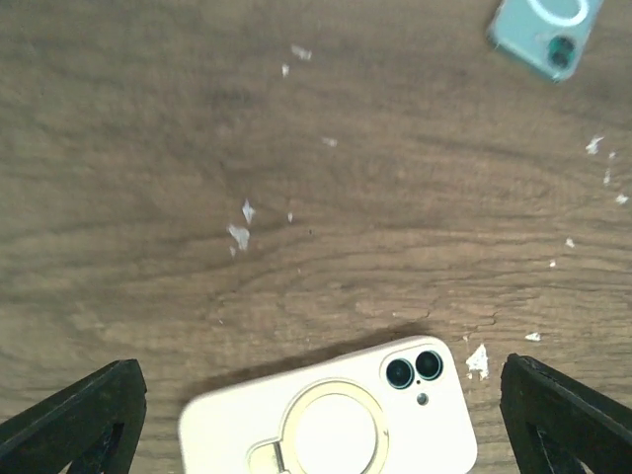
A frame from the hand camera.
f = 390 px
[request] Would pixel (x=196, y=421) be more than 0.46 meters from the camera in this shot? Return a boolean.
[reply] False
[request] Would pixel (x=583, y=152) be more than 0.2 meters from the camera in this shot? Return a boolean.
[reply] True
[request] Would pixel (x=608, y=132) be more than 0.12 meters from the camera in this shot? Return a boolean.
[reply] True
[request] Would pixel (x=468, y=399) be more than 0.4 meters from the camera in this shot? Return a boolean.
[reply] False
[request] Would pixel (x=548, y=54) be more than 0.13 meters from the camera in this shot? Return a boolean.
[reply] True
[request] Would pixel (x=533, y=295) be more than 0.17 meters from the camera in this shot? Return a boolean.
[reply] True
